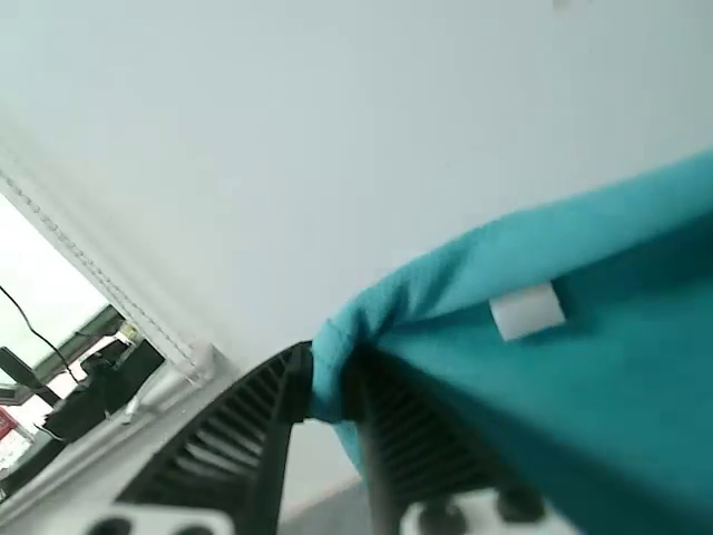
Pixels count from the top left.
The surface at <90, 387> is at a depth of 0.650 metres.
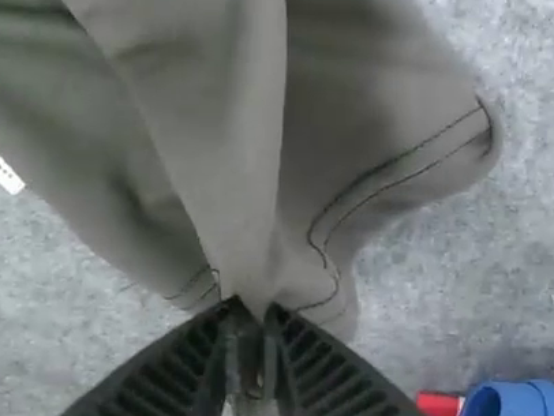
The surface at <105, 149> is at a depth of 0.188 metres.
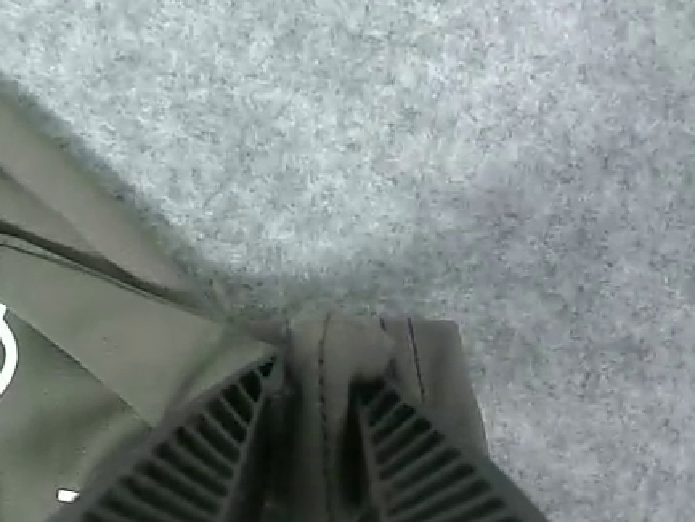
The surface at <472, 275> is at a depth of 0.196 metres.
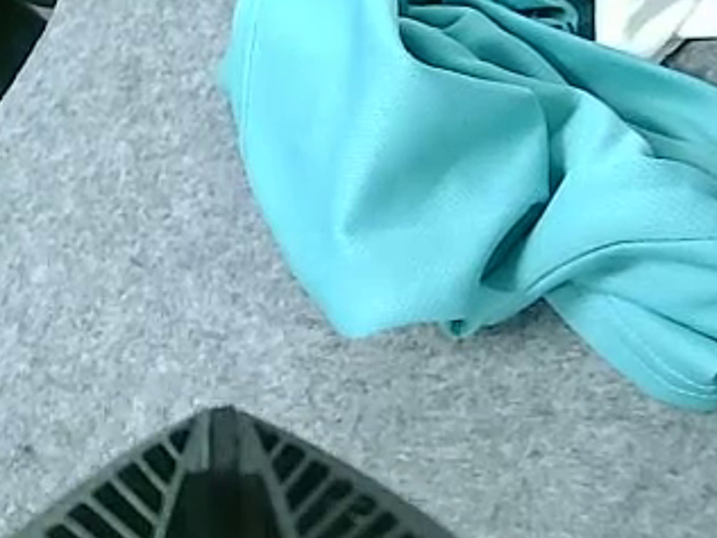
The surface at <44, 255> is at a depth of 0.411 metres.
